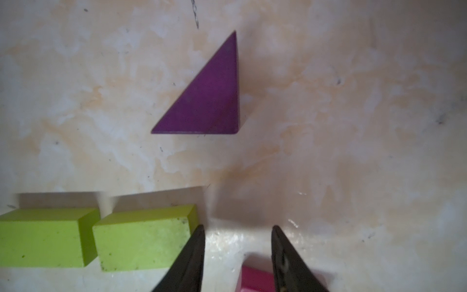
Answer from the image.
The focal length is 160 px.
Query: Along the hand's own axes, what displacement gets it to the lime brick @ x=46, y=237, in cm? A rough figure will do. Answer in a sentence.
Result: 12 centimetres left, 0 centimetres down and 0 centimetres forward to get there.
